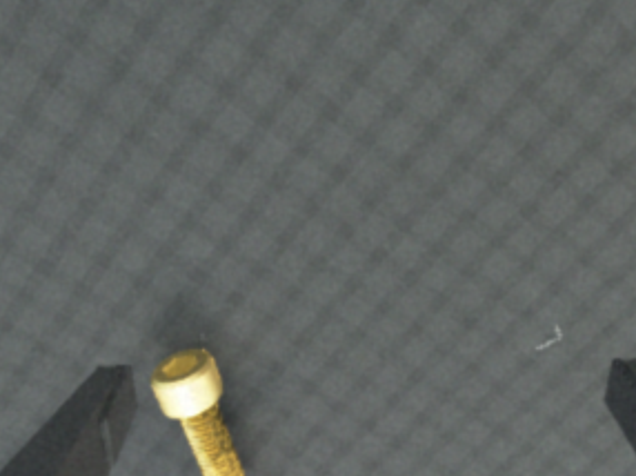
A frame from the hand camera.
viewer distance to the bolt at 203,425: 7.6 inches
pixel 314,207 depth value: 7.1 inches
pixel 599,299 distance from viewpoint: 7.6 inches
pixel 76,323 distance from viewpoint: 7.7 inches
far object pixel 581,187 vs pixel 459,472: pixel 459,472
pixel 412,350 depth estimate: 7.9 inches
